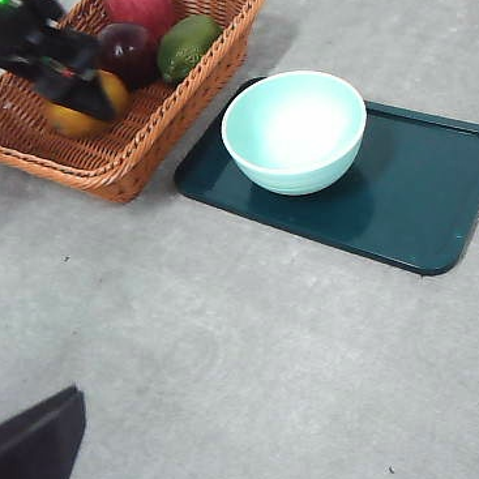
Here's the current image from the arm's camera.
State the distance between the gripper fingertips and the bowl at (293,129). Give it in m.
0.430 metres
State the distance between the gripper fingertips and the dark tray at (427,192). Give it in m.
0.395 metres
